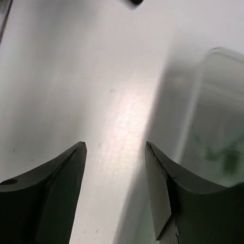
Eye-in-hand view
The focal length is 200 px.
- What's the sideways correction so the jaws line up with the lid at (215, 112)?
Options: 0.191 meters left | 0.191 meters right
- 0.191 meters right
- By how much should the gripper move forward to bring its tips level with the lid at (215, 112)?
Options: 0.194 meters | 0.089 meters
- 0.194 meters
